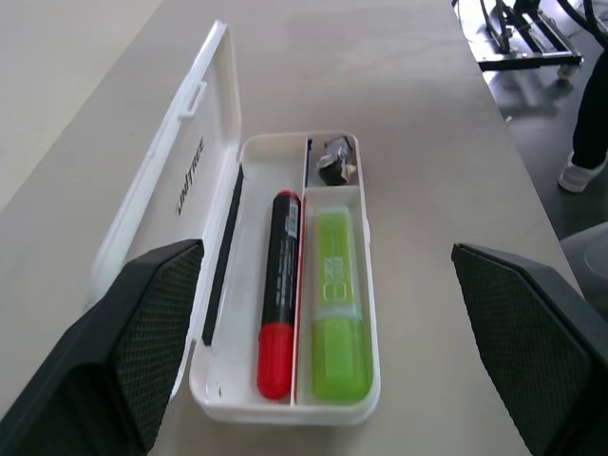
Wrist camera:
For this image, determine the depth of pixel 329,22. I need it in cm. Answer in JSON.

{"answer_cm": 44.2}

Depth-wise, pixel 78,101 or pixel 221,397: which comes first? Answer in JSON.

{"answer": "pixel 221,397"}

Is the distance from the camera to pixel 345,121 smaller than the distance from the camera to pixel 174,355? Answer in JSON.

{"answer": false}

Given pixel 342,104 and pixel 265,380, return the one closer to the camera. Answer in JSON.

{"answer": "pixel 265,380"}

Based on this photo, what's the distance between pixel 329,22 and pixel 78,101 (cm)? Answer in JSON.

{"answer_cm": 29.1}

